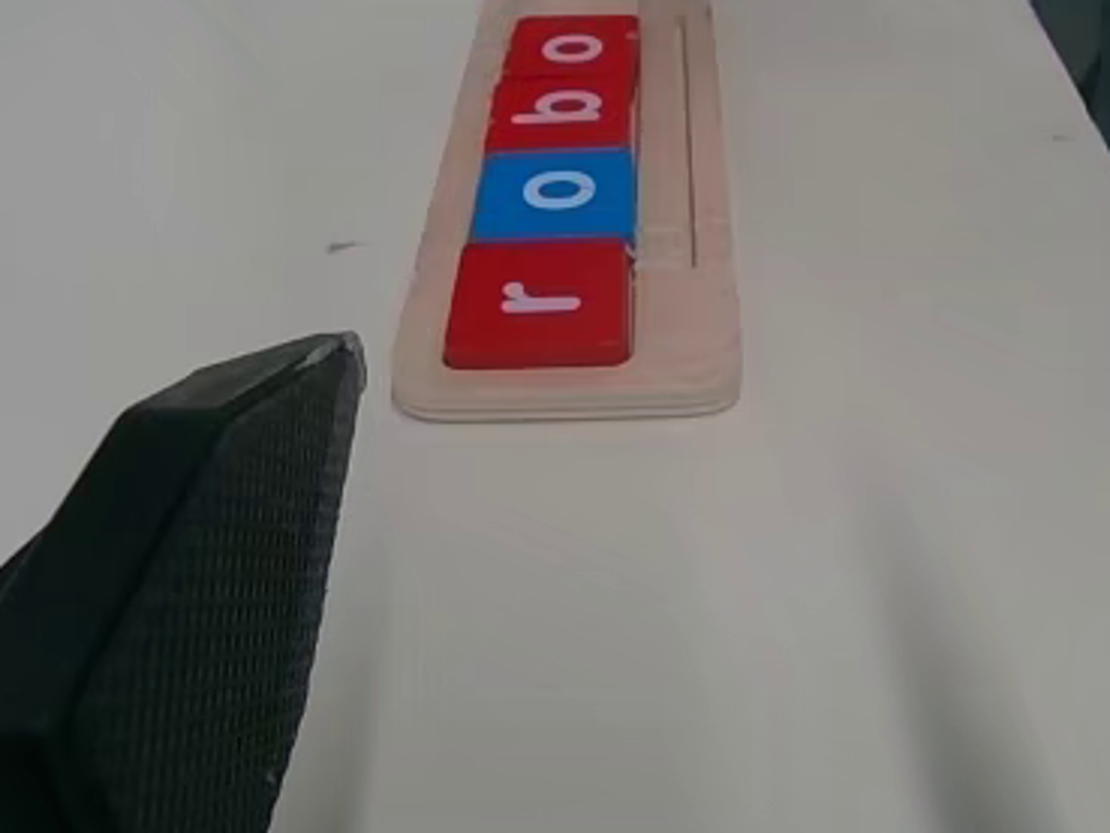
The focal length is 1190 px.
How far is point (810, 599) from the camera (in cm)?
17.6
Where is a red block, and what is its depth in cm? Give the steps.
Location: (536, 302)
Edges: (452, 305), (630, 305)
Size in pixels = 630 - 452 = 178 px
Physical size: about 3.3 cm
Depth = focal length * physical size / size in pixels = 1190 * 3.3 / 178 = 22.1 cm
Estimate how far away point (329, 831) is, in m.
0.150
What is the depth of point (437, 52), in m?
0.316
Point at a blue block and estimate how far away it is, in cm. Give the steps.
Location: (536, 193)
Edges: (476, 196), (636, 196)
Size in pixels = 636 - 476 = 160 px
Physical size: about 3.4 cm
Depth = focal length * physical size / size in pixels = 1190 * 3.4 / 160 = 25.3 cm
